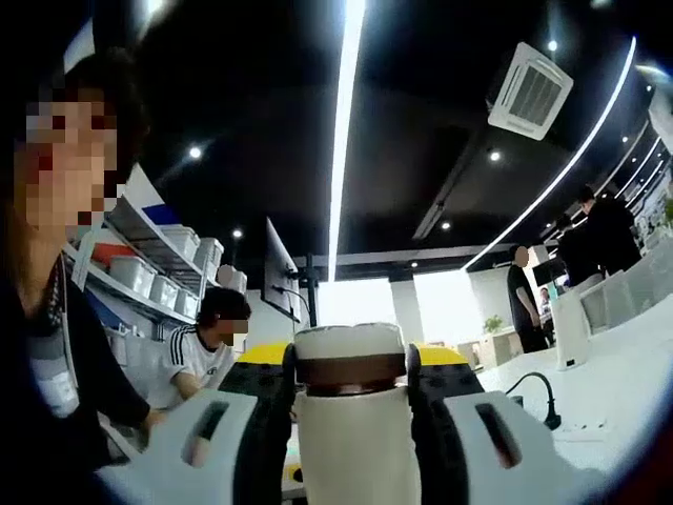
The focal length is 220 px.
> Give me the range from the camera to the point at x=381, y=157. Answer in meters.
About 2.42 m.
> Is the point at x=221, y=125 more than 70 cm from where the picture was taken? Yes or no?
Yes.
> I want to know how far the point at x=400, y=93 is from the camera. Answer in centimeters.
About 170 cm.
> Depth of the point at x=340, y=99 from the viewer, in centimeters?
About 137 cm.
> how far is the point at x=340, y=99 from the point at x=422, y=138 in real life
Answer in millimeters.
About 1195 mm.
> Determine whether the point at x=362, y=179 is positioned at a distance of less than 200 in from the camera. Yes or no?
Yes.
